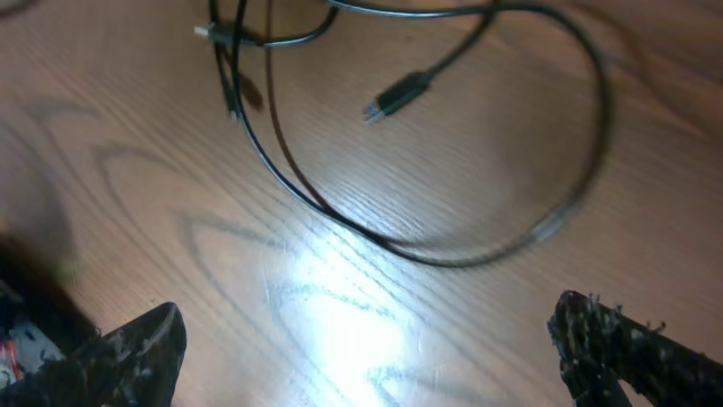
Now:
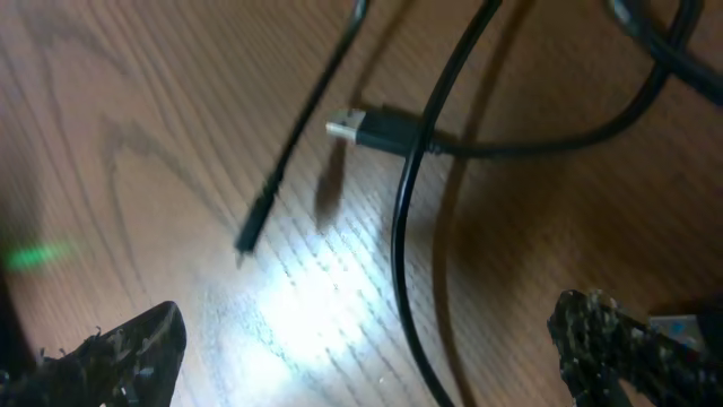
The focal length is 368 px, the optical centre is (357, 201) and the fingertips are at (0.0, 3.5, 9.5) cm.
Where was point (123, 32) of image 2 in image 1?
[88, 91]
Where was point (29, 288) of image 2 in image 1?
[80, 282]
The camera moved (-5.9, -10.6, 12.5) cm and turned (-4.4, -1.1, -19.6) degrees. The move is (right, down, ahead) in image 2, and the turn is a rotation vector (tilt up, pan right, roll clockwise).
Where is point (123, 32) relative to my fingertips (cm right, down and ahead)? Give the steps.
Same point in image 1: (88, 91)
Lens distortion: small
Corrected for the turn = (88, 91) rotated by (4.4, 1.1, 19.6) degrees = (147, -24)
Shift in y = -24 - 32 = -56 px
Pixels from centre = -24 - 201 = -225 px
Depth = (focal length * move down - pixels from centre * move ahead) / shift = (368 * (-10.6) - (-225) * 12.5) / (-56) = (-3900.8 - (-2812.5)) / (-56) = -1088.3 / (-56) = 19.4 cm
Right of the camera ~ -12.5 cm
Down from the camera ~ -9.1 cm
Offset = (right, down, depth) - fingertips = (-12.5, -9.1, 19.4) - (0.0, 3.5, 9.5) = (-12.5, -12.6, 9.9) cm
Between the fingers? no
